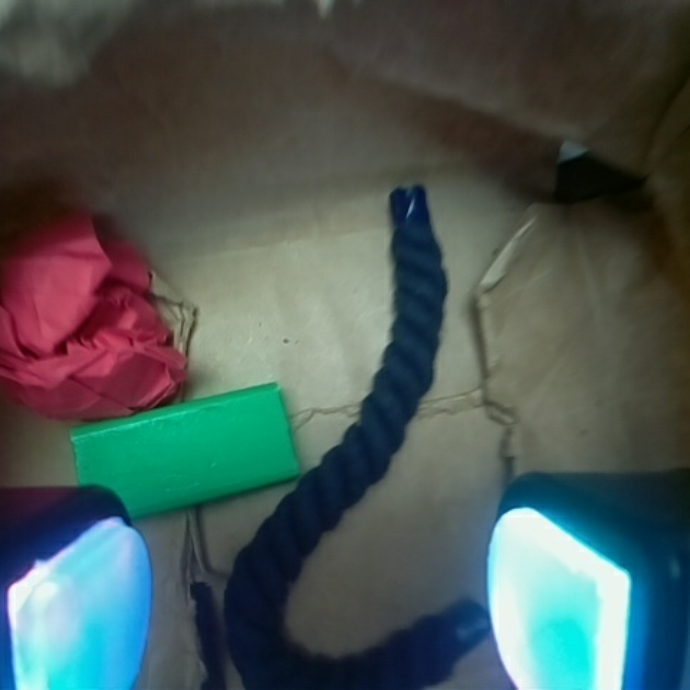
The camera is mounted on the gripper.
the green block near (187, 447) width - 3.0 cm.
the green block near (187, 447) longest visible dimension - 6.2 cm.
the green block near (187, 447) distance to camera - 13.7 cm.
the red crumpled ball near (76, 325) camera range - 11.6 cm.
